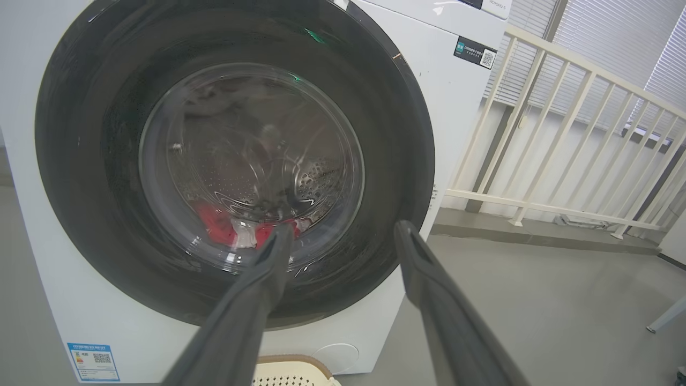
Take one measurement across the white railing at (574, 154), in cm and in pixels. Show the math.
True size ~ 82.7 cm
Endpoints: (549, 212), (610, 73)
Apparent size = sqrt((610 - 549)**2 + (212 - 73)**2) = 152 px
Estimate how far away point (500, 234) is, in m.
1.593
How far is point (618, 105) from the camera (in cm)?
145.2
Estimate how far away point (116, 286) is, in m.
0.355
